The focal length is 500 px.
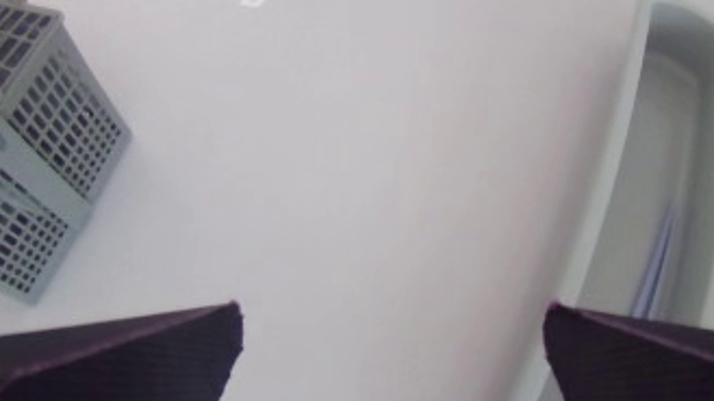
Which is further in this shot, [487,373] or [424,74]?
[424,74]

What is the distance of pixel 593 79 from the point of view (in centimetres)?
32.9

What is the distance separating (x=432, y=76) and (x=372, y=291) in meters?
0.16

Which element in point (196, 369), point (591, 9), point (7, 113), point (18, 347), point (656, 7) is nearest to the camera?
point (18, 347)

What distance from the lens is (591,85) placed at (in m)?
0.33

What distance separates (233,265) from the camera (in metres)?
0.28

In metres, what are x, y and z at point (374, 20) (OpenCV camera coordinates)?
(0.012, -0.138, 0.360)

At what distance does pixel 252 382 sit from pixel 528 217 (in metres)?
0.19

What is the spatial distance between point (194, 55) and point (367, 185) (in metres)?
0.18

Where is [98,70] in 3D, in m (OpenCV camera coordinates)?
(-0.214, -0.104, 0.356)

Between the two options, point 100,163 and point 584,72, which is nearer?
point 100,163

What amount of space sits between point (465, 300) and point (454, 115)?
123 millimetres

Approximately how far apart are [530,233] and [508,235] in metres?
0.01

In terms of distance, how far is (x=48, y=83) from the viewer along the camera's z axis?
0.752 ft

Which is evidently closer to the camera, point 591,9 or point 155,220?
point 155,220

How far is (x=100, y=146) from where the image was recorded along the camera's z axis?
0.29 metres

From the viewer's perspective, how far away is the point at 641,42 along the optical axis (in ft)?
0.90

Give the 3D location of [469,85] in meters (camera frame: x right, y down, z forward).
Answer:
(0.077, -0.080, 0.329)

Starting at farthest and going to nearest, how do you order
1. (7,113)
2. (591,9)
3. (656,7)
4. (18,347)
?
(591,9), (656,7), (7,113), (18,347)

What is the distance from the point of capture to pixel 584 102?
1.050 ft

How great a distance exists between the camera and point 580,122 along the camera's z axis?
12.29 inches

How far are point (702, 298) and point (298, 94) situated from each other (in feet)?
0.93

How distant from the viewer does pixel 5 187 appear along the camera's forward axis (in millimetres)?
219
